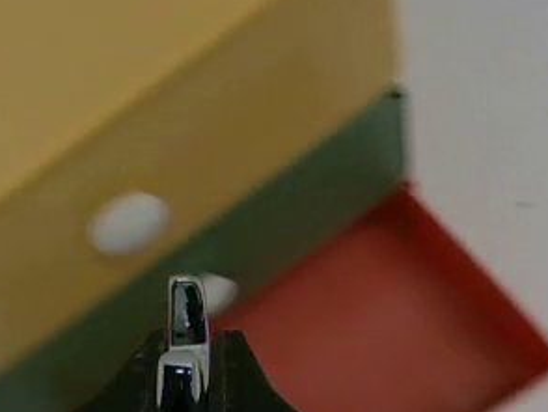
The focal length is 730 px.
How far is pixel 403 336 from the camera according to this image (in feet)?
1.149

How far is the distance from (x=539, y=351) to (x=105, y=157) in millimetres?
215

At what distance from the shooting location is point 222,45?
0.539 ft

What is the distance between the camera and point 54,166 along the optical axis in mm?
163

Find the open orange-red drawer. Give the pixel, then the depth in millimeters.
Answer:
(386, 340), 351 millimeters

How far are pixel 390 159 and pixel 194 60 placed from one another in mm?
120

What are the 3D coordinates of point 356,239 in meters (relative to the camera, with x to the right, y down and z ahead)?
(0.041, 0.017, 0.372)

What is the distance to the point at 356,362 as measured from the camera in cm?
35.0

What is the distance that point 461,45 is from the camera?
0.404 meters

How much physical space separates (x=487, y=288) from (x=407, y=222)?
0.055m

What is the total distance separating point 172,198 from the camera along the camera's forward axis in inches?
7.66

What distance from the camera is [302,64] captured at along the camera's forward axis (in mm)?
186

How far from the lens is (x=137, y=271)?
21.5cm

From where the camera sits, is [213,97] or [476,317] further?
[476,317]

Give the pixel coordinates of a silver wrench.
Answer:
(187, 312)

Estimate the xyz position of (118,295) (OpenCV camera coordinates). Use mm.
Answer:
(-48, 28, 220)

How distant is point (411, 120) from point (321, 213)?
0.146m

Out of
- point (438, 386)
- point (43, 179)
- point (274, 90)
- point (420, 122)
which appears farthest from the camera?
point (420, 122)

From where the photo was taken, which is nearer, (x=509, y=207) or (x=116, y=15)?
(x=116, y=15)
